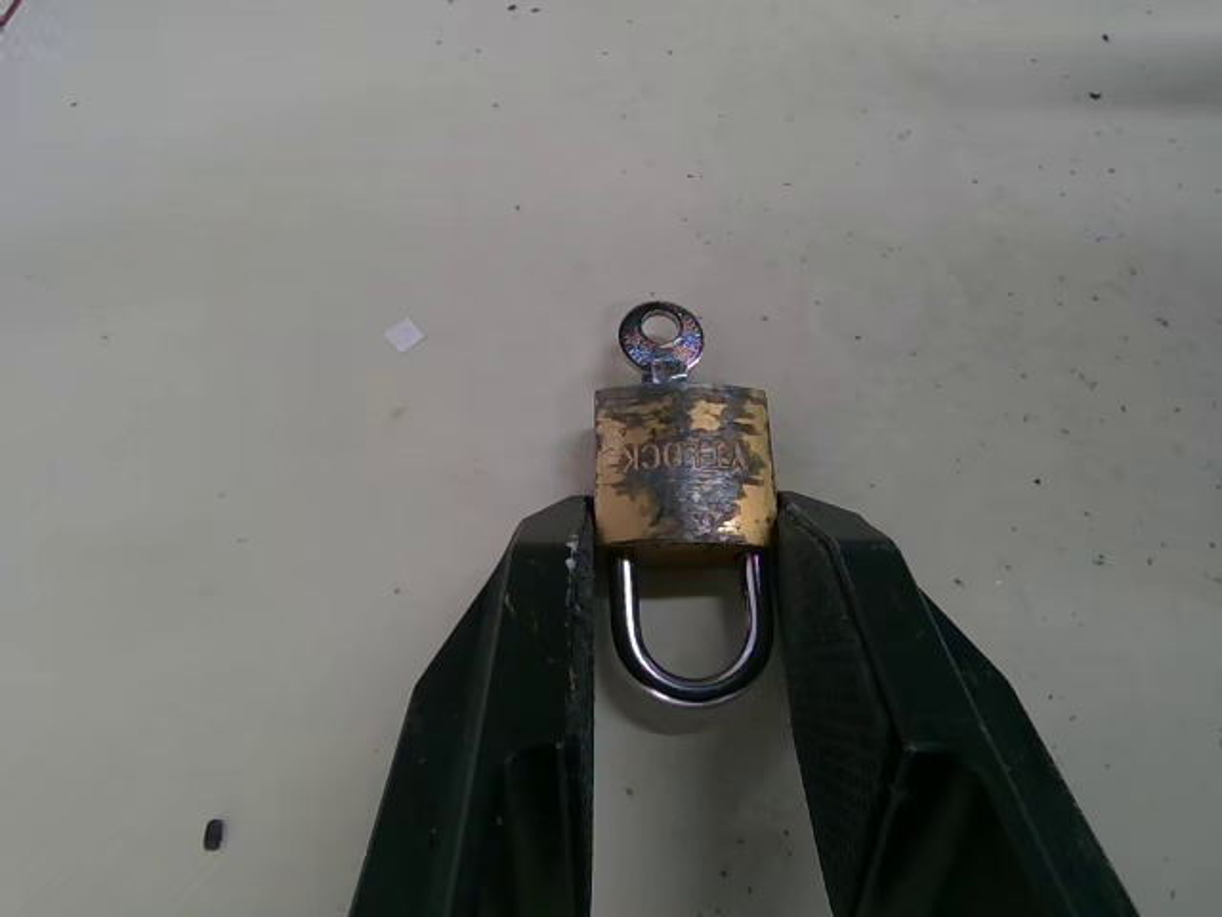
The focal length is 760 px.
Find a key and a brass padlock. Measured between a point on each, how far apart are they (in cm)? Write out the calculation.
Key: at (659, 342), depth ~ 11.6 cm
Brass padlock: at (684, 467), depth ~ 10.1 cm
Gap across the image ~ 1.9 cm
Depth gap = 11.6 - 10.1 = 1.5 cm
Distance = sqrt(gap across the image**2 + depth gap**2) = sqrt(1.9**2 + 1.5**2) = 2.4 cm
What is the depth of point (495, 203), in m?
0.13
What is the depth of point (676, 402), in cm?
10.5
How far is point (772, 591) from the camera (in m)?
0.10
